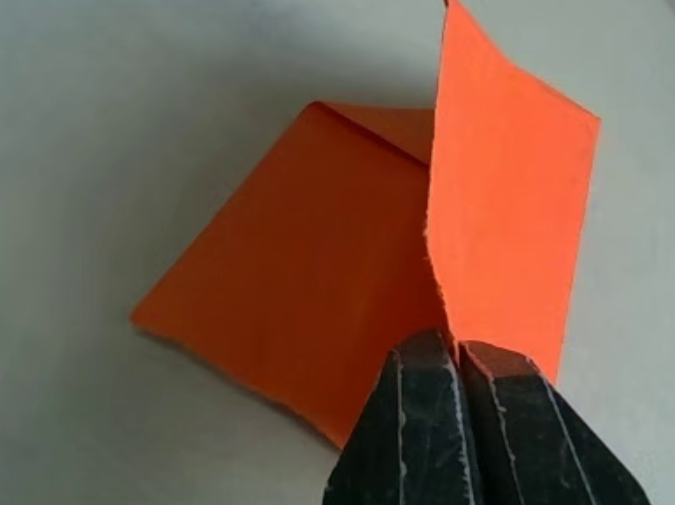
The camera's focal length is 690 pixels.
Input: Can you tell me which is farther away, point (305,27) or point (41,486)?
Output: Point (305,27).
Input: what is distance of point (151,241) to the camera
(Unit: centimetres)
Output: 12.2 cm.
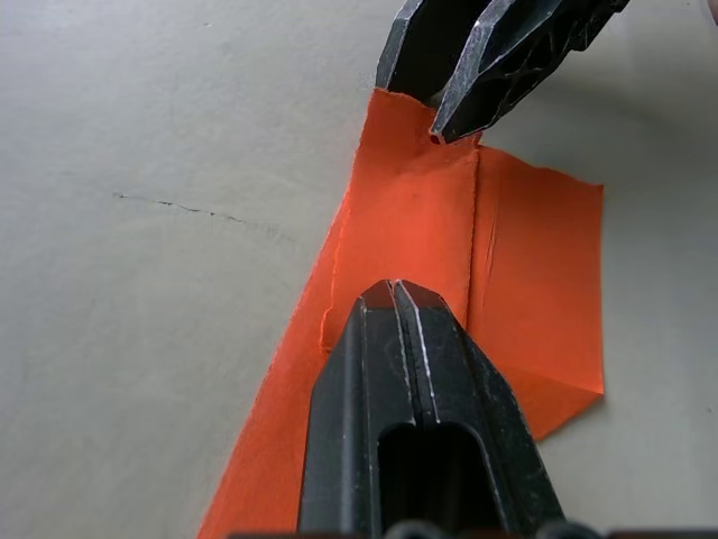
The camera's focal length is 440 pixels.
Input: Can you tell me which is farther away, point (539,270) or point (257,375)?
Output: Point (539,270).
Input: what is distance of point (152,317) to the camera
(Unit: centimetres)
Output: 9.5 cm.
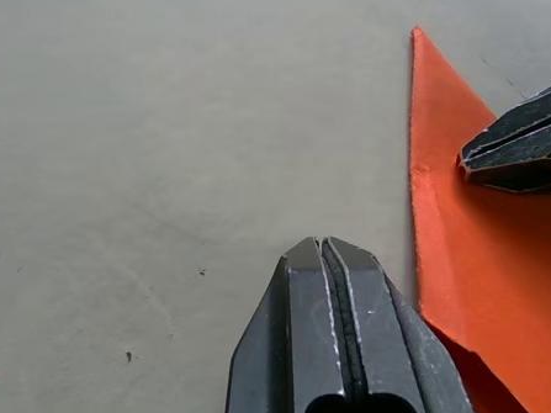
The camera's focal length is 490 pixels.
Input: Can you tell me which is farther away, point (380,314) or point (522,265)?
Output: Point (522,265).
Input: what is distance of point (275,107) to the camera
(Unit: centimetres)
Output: 12.5 cm.
